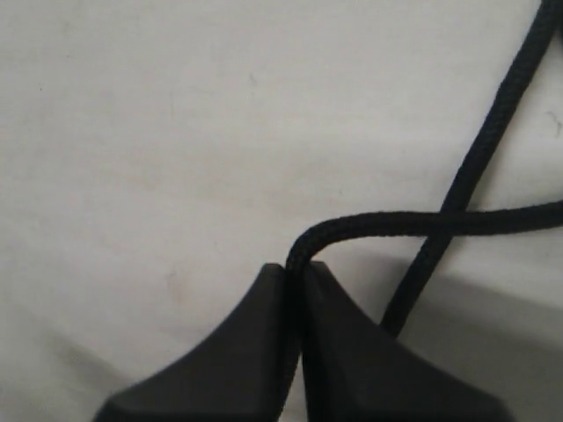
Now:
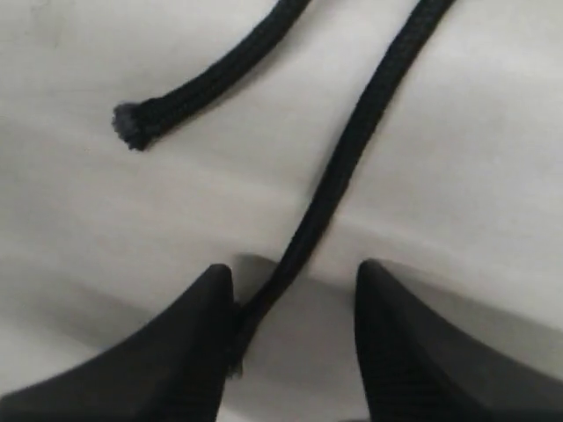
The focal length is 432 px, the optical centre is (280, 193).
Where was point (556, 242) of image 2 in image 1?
out of view
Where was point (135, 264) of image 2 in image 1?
out of view
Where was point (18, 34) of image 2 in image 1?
[156, 291]
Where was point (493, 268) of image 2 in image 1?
out of view
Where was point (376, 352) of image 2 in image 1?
on the gripper
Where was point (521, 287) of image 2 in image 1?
out of view
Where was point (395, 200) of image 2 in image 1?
out of view
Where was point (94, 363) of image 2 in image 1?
on the gripper
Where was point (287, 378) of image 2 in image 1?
out of view
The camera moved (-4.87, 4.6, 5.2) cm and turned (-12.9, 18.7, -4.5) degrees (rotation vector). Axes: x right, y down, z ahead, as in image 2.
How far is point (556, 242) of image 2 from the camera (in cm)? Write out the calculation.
Same point in image 1: out of view, so can't triangulate
Estimated depth ≈ 11.1 cm
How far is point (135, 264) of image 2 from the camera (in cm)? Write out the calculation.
Same point in image 1: out of view, so can't triangulate
Estimated depth ≈ 14.5 cm
